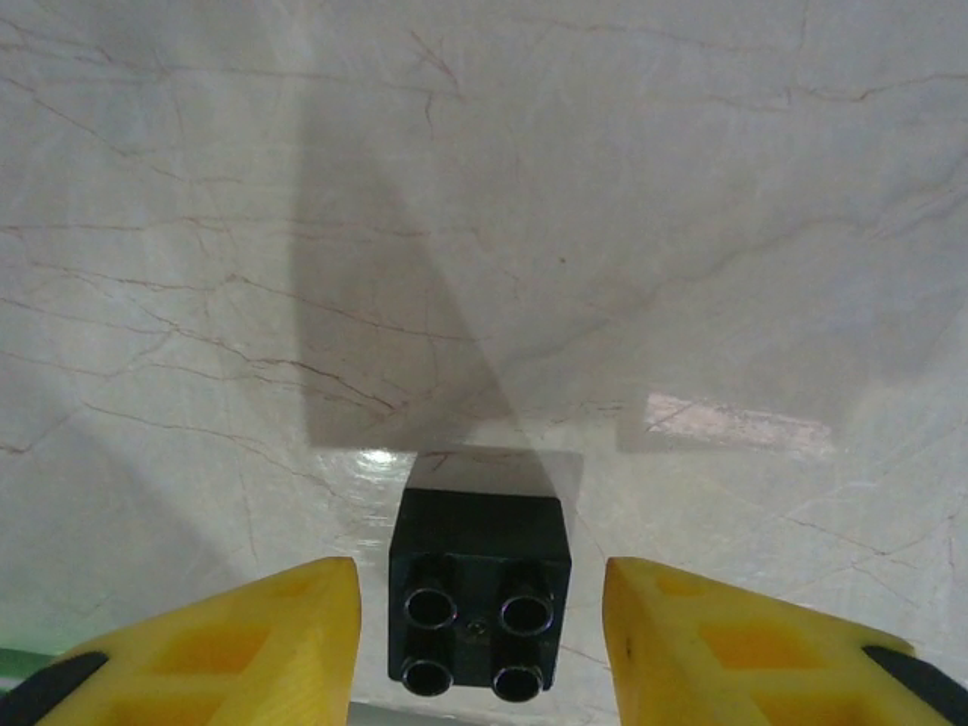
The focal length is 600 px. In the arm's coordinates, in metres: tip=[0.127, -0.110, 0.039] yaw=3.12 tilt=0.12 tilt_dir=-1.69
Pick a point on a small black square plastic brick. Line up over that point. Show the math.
Small black square plastic brick: at (480, 613)
Where the gripper would land: (479, 561)
Error right in the image ≈ 0.000 m
Error up in the image ≈ -0.010 m
Image right, in the arm's axes = (cos(yaw), sin(yaw)) = (cos(3.12), sin(3.12)) = (-1.000, 0.022)
Image up, in the arm's axes = (-sin(yaw), cos(yaw)) = (-0.022, -1.000)
Move = error right * image right + error up * image up = 0.000 * (-1.000, 0.022) + (-0.010) * (-0.022, -1.000) = (0.000, 0.010) m
Goal = tip + move = (0.127, -0.110) + (0.000, 0.010) = (0.127, -0.100) m
Length of the move = sqrt(0.000^2 + 0.010^2) = 0.010 m
Already lined up (within 0.02 m)? 0.010 < 0.02, so yes
